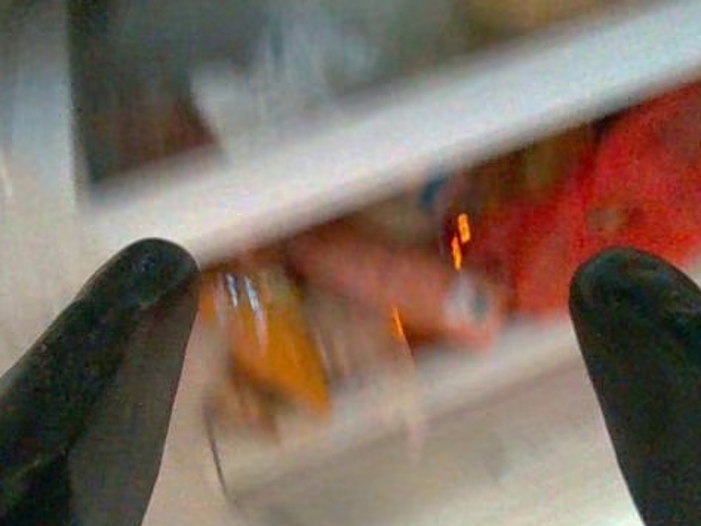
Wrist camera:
How far is the orange packet at (268, 344) from where the picture was taken?
About 37.5 cm.

What's the distance between the orange packet at (268, 344) and the point at (414, 258)?
About 10.7 cm.

Length of the straight line joining the point at (651, 463) and the point at (597, 89)?
About 17.4 cm.

Which is the more distant of the point at (415, 138) and the point at (273, 64)?
The point at (273, 64).

